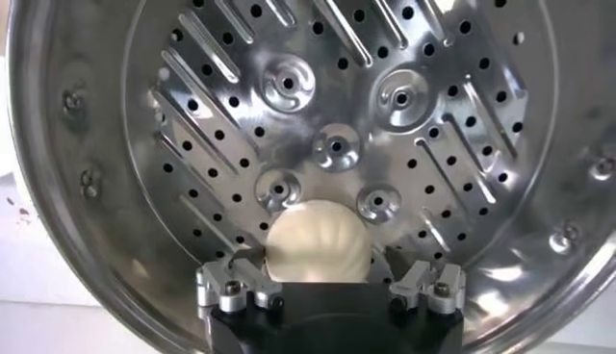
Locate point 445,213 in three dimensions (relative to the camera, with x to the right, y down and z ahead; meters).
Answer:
(0.101, 0.026, 0.238)

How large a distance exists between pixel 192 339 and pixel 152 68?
0.170 m

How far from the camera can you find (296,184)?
0.226m

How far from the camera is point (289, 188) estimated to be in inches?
8.95

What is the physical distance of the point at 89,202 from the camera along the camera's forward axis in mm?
175

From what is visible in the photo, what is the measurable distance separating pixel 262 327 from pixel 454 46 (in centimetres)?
18.7

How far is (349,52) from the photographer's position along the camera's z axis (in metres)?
0.191

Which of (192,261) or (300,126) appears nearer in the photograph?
(300,126)

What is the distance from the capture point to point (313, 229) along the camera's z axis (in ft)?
0.767

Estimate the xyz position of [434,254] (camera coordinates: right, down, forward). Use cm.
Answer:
(9.7, 6.0, 24.8)

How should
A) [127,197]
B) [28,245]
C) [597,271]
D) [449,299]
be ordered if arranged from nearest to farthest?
[449,299], [597,271], [127,197], [28,245]

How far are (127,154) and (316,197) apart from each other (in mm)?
130

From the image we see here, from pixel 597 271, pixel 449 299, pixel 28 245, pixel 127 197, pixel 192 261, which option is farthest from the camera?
pixel 28 245

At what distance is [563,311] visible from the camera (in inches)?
6.89

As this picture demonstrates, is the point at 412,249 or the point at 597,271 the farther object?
the point at 412,249

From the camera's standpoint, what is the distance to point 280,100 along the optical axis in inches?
7.99

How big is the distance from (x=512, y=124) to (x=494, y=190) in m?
0.047

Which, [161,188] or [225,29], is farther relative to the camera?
[161,188]

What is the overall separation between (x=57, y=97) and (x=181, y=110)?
0.225 ft

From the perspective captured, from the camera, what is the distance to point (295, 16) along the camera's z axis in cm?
18.4

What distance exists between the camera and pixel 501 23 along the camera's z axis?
18.3 cm

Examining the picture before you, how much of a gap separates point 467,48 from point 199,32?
6.34 inches

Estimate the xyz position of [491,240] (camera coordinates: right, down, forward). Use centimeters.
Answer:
(13.3, 4.6, 23.2)
